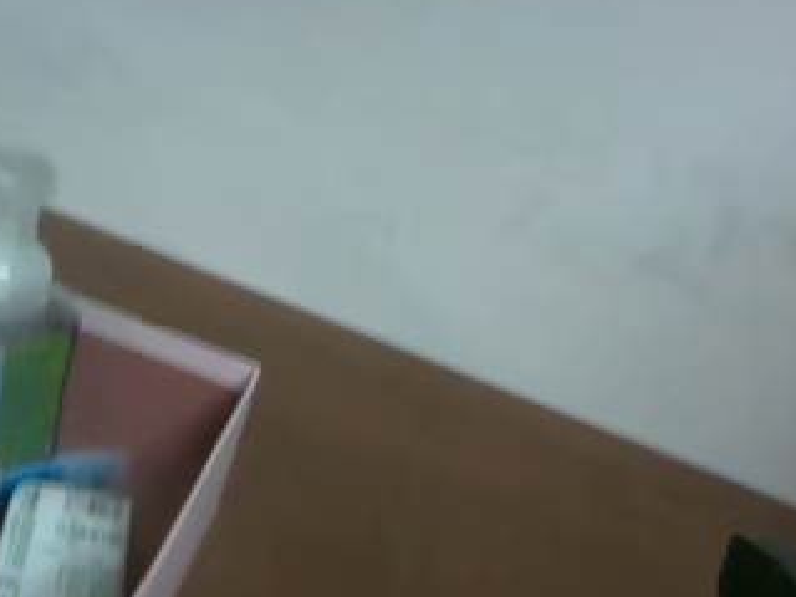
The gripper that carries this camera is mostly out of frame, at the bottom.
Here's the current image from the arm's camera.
**How far is the fingertip position from the blue-and-white toothbrush at <93, 468> in cm? A rough figure will do.**
30 cm

